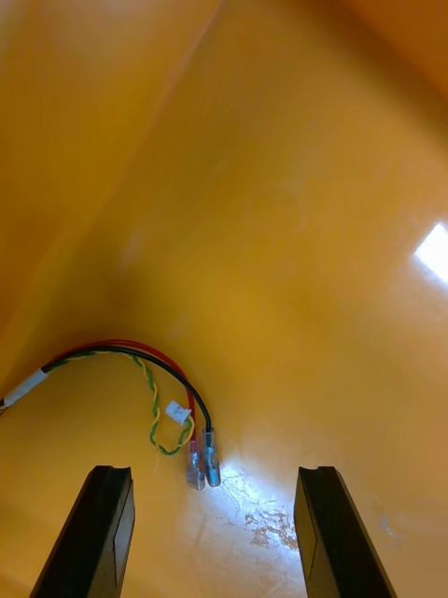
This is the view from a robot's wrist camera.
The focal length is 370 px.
- Tell me the distance from the camera to the yellow bin at (280,187).
[A] 116 millimeters
[B] 54 millimeters
- A
- Camera-to-point at (36,362) range?
[A] 76 millimeters
[B] 140 millimeters
[C] 41 millimeters
- B
- what depth is the point at (329,19) at
[A] 60 millimeters
[B] 102 millimeters
- B
- Compute the depth of the point at (149,240) in camera coordinates.
[A] 263 millimeters
[B] 124 millimeters
[C] 558 millimeters
- B
- Tell me the distance from the viewpoint to the point at (90,135).
[A] 116 millimeters
[B] 64 millimeters
[C] 35 millimeters
[D] 210 millimeters
- A
- What's the distance to the point at (77,187) from the camera position?
[A] 79 millimeters
[B] 121 millimeters
[C] 186 millimeters
[D] 286 millimeters
- B
